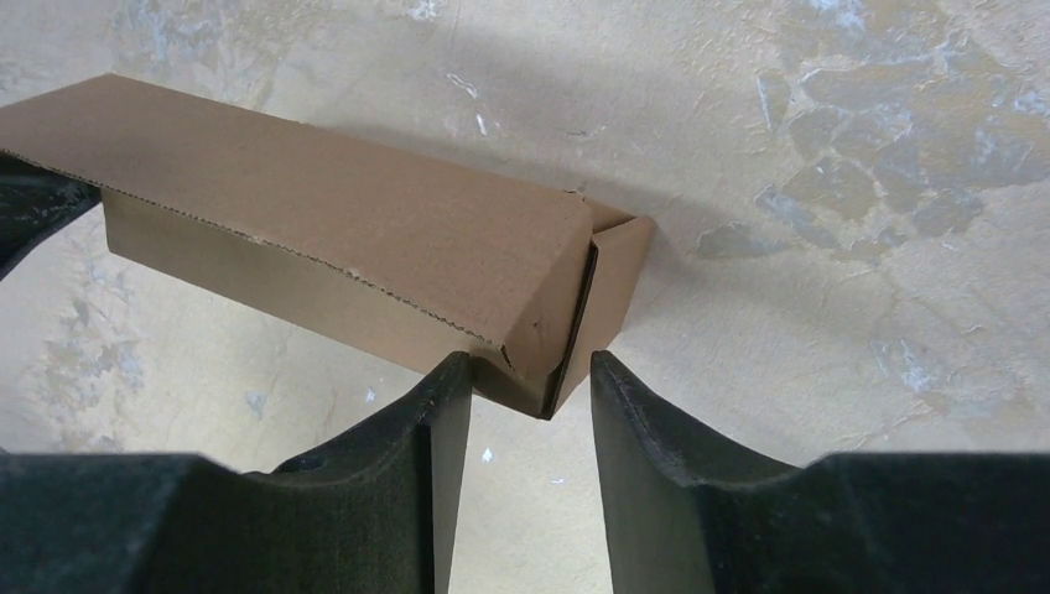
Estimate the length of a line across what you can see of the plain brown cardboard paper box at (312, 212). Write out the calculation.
Physical span ≈ 6.3 cm
Endpoints: (279, 316), (338, 135)
Apparent span = √((338 − 279)² + (316 − 135)²) = 190 px
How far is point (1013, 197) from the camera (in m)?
0.175
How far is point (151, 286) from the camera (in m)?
0.329
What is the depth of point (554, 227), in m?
0.144
